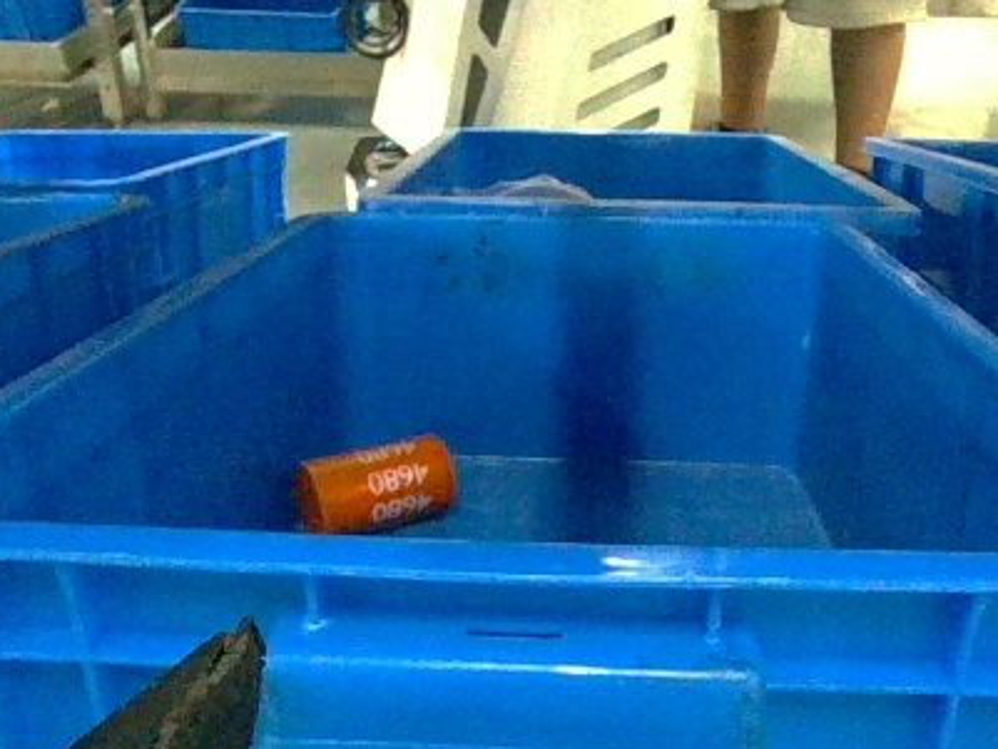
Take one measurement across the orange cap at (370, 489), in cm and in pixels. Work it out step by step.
Physical size ≈ 8.8 cm
Endpoints: (297, 505), (455, 472)
Size in the image = √((455 - 297)² + (505 - 472)²) = 161 px
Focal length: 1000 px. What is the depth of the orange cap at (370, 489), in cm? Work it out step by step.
Distance from the camera = focal length × physical size / size in the image = 1000 × 8.8 / 161 = 54.7 cm
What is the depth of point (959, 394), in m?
0.367
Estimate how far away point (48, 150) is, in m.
1.058
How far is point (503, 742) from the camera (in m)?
0.206
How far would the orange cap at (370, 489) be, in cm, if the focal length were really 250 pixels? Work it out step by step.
Distance from the camera = focal length × physical size / size in the image = 250 × 8.8 / 161 = 13.7 cm
